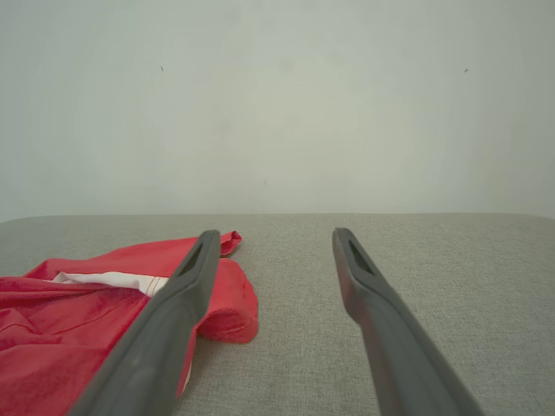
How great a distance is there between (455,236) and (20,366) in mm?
438

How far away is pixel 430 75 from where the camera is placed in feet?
1.629

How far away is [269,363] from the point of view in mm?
214

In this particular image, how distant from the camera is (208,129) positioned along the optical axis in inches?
23.57

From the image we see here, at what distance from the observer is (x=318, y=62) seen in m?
0.517

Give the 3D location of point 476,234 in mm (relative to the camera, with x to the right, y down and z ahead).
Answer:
(258, 34, 359)

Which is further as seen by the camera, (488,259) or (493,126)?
(493,126)

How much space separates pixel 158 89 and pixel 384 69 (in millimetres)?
444

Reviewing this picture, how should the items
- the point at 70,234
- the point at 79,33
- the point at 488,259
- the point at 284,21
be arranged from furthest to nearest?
the point at 79,33 > the point at 284,21 > the point at 70,234 > the point at 488,259

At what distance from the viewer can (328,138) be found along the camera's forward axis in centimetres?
57.1

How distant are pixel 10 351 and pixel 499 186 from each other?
741mm

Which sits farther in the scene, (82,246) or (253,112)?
(253,112)

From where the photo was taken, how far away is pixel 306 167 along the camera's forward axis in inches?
23.71

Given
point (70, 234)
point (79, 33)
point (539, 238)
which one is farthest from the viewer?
point (79, 33)

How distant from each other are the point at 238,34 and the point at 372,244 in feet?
1.451

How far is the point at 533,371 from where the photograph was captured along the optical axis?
0.189 m

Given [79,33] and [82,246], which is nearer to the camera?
[82,246]

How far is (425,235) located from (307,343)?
23.0 cm

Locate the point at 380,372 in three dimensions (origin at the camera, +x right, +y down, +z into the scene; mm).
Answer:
(24, 39, 66)

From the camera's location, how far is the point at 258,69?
0.536m

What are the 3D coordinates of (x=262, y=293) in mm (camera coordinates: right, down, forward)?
(-15, 84, 280)

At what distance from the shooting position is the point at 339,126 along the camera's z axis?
0.557m

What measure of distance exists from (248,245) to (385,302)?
29.7 centimetres
